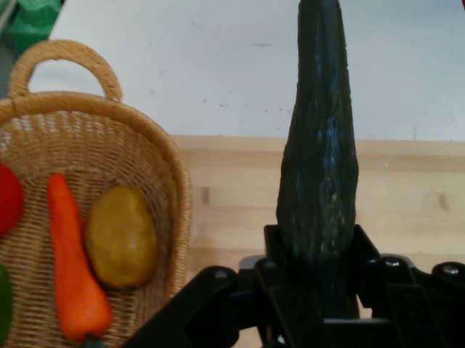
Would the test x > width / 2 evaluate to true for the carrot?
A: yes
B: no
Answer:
B
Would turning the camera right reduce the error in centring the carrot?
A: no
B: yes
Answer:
A
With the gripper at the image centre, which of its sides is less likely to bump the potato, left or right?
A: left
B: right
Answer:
B
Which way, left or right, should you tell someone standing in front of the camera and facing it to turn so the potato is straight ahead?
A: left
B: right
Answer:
B
